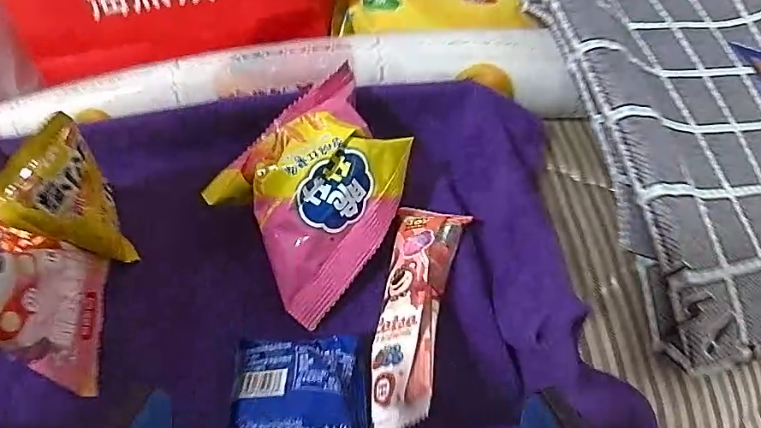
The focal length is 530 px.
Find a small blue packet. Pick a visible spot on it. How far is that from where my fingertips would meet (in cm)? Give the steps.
Where the fingertips would meet: pixel (350, 397), depth: about 12.9 cm
Small blue packet: pixel (298, 389), depth: about 20.8 cm
Ahead = object depth - fingertip depth = 20.8 - 12.9 = 7.9 cm
Right of the fingertips: about -2.0 cm
Down from the fingertips: about 1.9 cm
Distance = sqrt(ahead^2 + right^2 + down^2) = sqrt(7.9^2 + (-2.0)^2 + 1.9^2) = 8.4 cm
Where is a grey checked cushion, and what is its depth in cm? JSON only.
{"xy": [704, 133], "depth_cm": 24.8}
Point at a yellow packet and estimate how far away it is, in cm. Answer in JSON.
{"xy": [62, 193], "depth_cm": 23.5}
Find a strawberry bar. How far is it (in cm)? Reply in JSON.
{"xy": [412, 304], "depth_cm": 21.8}
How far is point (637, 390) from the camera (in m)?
0.215
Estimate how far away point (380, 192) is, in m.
0.246
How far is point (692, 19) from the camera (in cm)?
28.7
